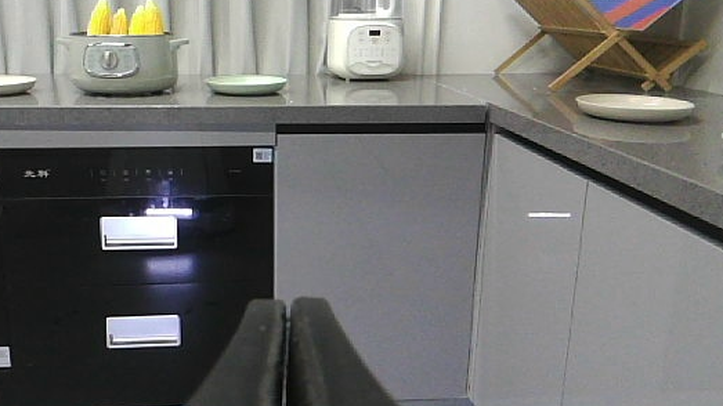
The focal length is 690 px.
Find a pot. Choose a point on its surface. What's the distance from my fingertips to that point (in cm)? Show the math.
Where the fingertips would meet: pixel (290, 350), depth ≈ 12.0 cm
Pot: pixel (107, 62), depth ≈ 147.9 cm
Ahead = object depth - fingertip depth = 147.9 - 12.0 = 135.9 cm
Right of the fingertips ≈ -39.2 cm
Down from the fingertips ≈ -28.1 cm
Straight-line distance = sqrt(ahead^2 + right^2 + down^2) = sqrt(135.9^2 + (-39.2)^2 + (-28.1)^2) = 144.2 cm
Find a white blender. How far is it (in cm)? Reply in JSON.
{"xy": [365, 26], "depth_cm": 181.7}
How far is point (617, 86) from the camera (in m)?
1.699
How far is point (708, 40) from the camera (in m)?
1.597
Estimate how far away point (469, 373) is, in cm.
163.7
